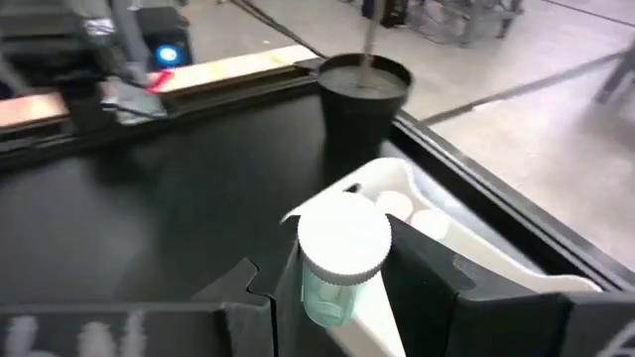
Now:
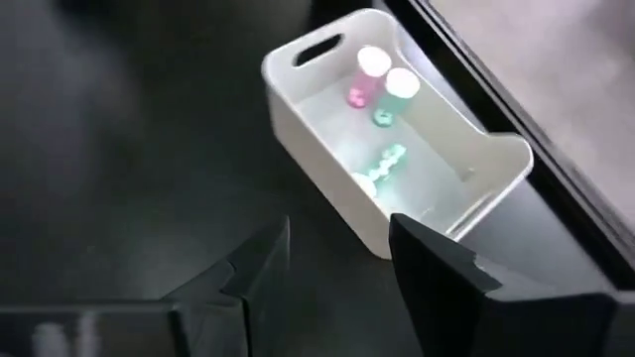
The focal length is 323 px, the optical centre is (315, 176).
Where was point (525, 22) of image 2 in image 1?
[526, 137]
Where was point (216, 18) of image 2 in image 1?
[237, 177]
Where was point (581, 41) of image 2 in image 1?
[588, 147]
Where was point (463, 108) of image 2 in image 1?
[499, 241]
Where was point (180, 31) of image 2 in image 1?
[202, 193]
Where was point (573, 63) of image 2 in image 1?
[589, 168]
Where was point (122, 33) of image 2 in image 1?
[148, 200]
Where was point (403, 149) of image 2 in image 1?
hidden
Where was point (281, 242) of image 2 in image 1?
on the gripper
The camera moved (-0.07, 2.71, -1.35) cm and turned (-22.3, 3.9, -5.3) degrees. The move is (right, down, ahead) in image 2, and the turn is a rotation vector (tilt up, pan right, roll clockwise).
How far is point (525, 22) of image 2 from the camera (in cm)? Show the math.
Same point in image 1: (526, 137)
Lens distortion: small
Without the rotation = (526, 137) rotated by (22.3, -3.9, 5.3) degrees = (527, 23)
Disparity in x = 527 - 525 = 2 px, too small to triangulate
Depth ≈ 177.8 cm
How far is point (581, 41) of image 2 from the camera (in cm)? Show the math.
Same point in image 1: (588, 147)
Lens distortion: small
Without the rotation = (588, 147) rotated by (22.3, -3.9, 5.3) degrees = (584, 42)
Disparity in x = 584 - 581 = 3 px, too small to triangulate
Depth ≈ 176.3 cm
